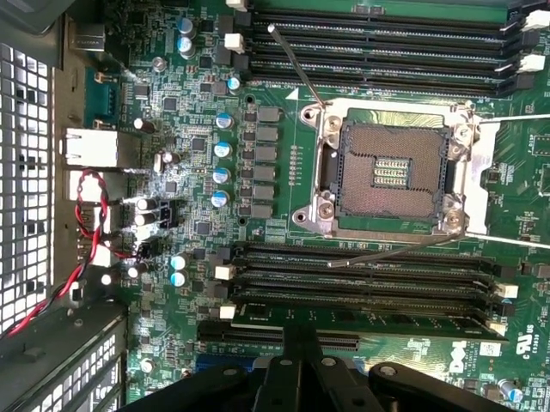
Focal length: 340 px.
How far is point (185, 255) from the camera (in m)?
0.189
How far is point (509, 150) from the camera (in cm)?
18.5
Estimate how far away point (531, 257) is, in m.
0.189
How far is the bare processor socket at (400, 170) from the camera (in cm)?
17.7
